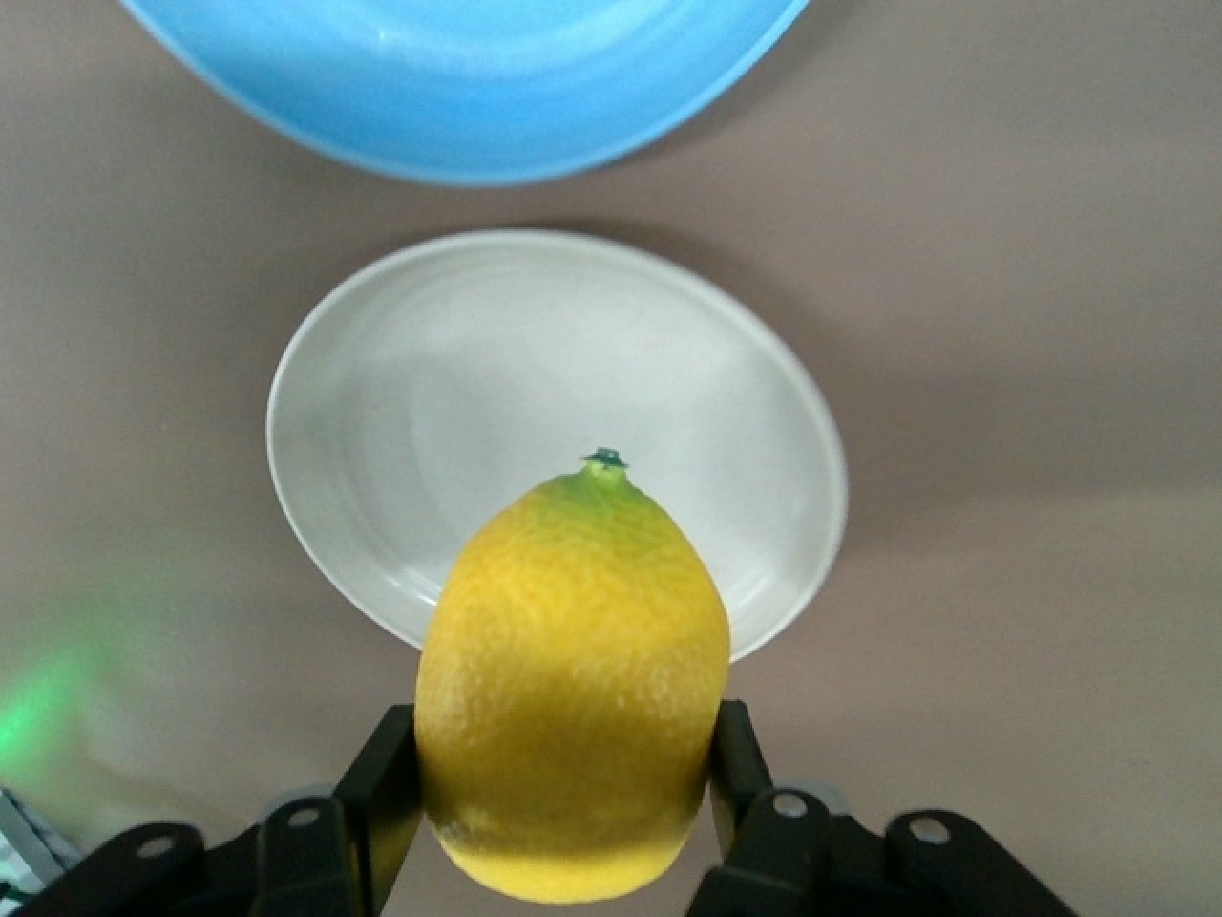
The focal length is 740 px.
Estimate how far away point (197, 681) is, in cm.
39.3
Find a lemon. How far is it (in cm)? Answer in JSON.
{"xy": [575, 663], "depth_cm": 12.0}
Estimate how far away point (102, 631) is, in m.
0.378
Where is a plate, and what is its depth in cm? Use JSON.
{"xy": [455, 377], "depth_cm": 24.4}
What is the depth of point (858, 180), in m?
0.198
